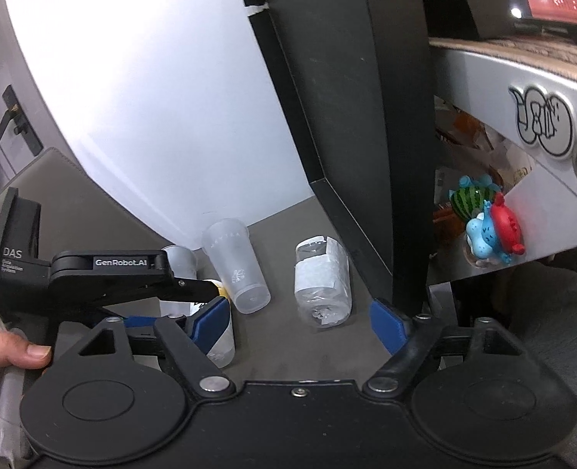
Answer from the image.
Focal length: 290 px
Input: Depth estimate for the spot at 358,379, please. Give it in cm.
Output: 26.4
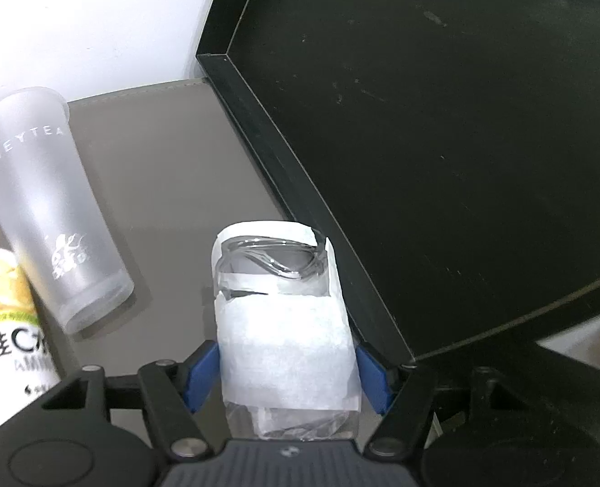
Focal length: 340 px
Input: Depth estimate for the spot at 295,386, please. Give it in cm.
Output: 12.2
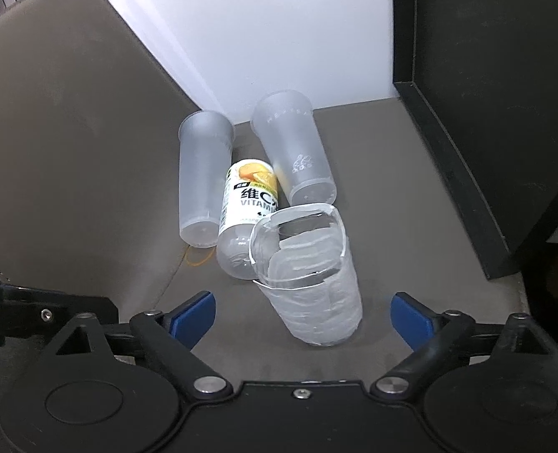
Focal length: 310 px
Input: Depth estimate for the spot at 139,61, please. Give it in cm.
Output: 39.6
